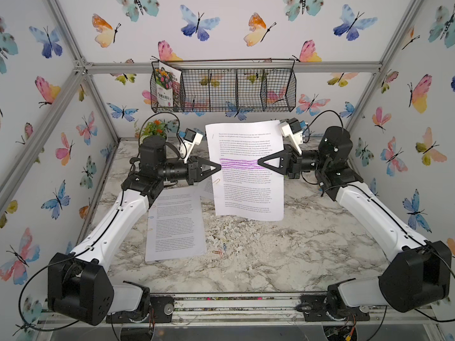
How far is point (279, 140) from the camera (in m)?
0.63
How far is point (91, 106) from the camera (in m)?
1.05
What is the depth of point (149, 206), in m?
0.57
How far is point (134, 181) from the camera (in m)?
0.58
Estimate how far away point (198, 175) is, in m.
0.66
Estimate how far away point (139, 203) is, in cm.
53.4
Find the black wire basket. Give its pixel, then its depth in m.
(203, 86), 0.994 m
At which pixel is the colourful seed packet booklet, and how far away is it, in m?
(165, 82), 0.916 m
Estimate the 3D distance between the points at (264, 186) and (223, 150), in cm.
15.3
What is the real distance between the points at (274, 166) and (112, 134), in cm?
89.7
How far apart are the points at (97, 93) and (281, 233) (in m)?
0.96
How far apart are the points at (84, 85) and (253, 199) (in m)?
0.83
